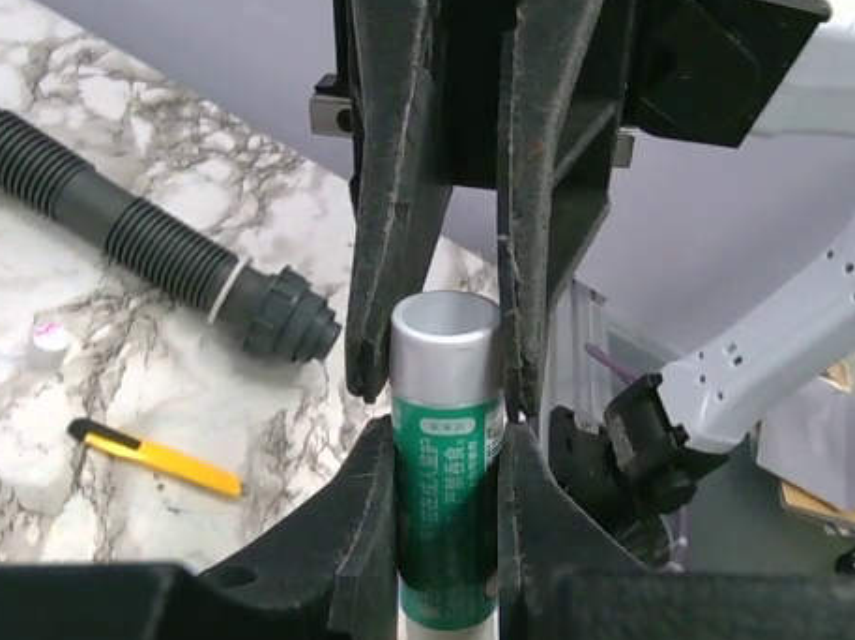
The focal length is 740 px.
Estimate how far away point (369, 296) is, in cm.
11.5
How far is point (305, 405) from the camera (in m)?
0.535
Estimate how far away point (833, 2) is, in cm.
26.5
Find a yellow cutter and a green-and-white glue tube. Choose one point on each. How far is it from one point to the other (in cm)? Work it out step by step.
Yellow cutter: pixel (94, 435), depth ≈ 42.4 cm
Green-and-white glue tube: pixel (448, 363), depth ≈ 11.3 cm
Offset across the image ≈ 22.9 cm
Depth offset = 42.4 - 11.3 = 31.1 cm
Distance = √(offset across the image² + depth offset²) = √(22.9² + 31.1²) = 38.6 cm
